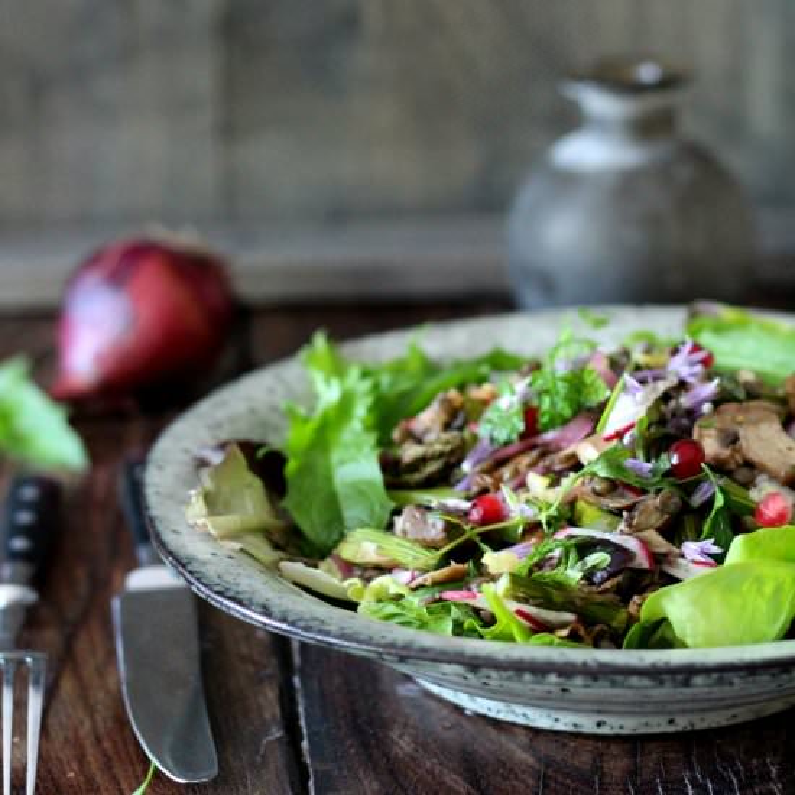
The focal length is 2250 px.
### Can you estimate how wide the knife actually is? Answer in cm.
2.5 cm

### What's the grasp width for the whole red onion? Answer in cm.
6.1 cm

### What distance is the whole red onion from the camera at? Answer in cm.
91.2 cm

